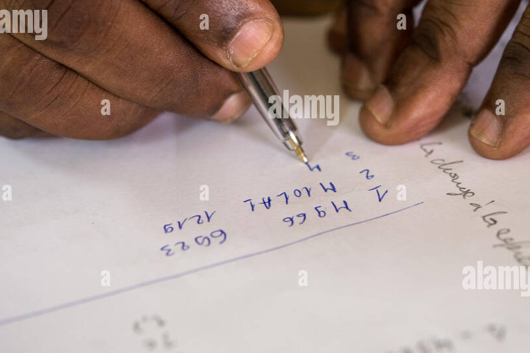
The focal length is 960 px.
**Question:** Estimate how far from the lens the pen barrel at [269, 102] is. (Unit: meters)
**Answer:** 0.242 meters

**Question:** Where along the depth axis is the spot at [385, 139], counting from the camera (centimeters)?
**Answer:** 24.9 centimeters

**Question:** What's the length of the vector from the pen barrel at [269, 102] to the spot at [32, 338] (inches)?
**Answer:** 3.2 inches

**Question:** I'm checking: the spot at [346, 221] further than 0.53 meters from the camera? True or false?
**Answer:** False

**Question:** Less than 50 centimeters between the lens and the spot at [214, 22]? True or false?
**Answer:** True

